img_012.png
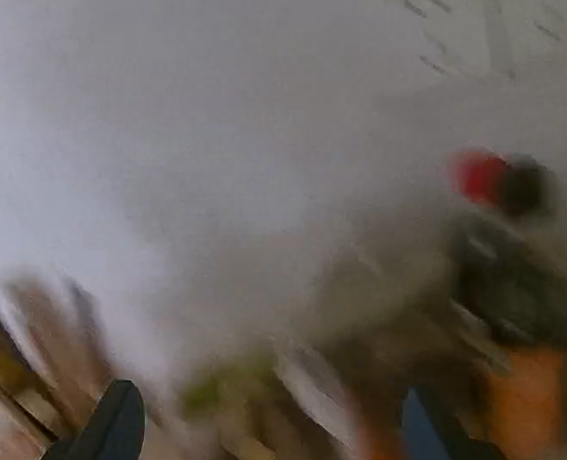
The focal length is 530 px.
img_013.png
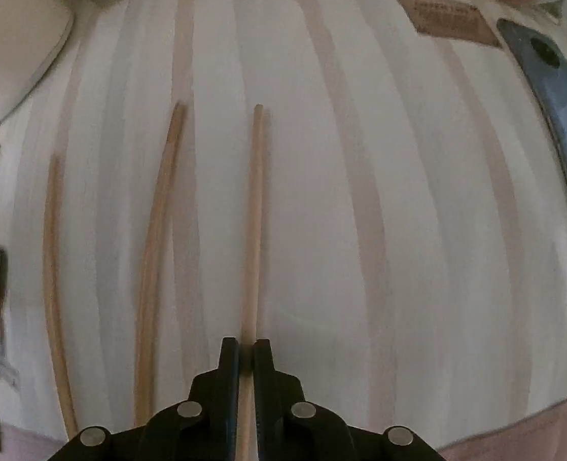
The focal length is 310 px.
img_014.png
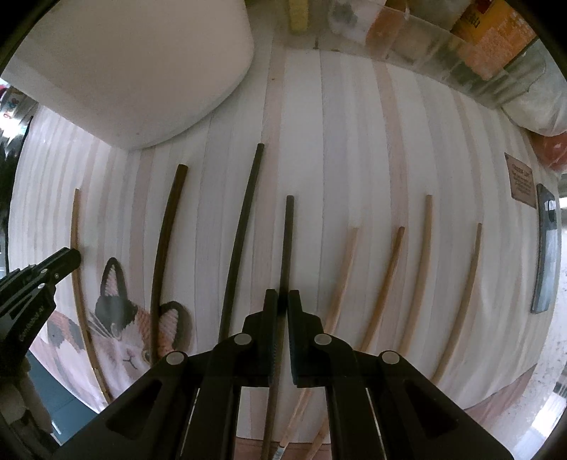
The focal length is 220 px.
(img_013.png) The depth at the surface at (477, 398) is 0.115 m.
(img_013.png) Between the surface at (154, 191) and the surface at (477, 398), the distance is 0.192 m.
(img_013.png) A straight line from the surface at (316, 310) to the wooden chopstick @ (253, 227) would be 0.045 m long.
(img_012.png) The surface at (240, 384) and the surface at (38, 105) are 0.223 m apart.
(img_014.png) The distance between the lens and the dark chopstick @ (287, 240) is 0.120 m.
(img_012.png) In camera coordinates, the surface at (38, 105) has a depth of 0.285 m.
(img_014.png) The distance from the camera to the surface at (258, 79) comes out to 0.118 m.
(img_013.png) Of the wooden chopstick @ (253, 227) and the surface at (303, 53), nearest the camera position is the wooden chopstick @ (253, 227).
